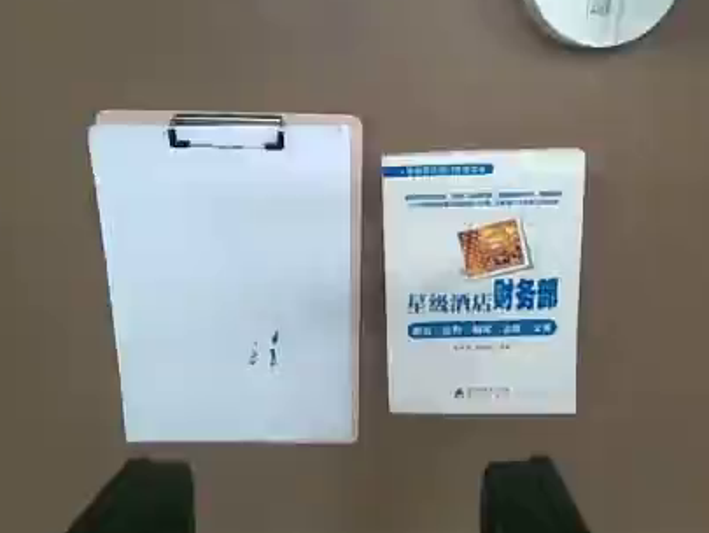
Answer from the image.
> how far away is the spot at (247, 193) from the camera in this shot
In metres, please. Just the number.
0.58
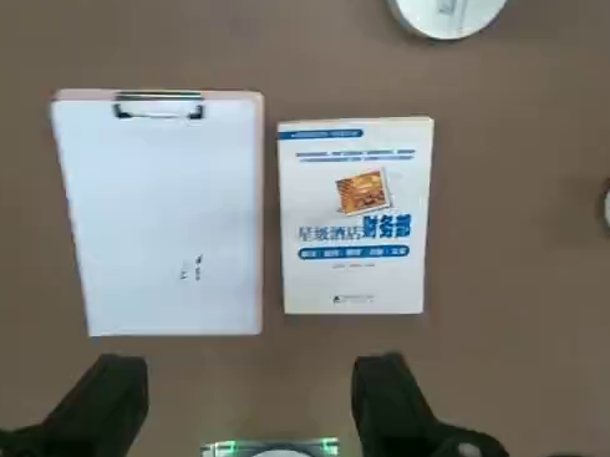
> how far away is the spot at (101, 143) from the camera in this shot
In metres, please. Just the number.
0.52
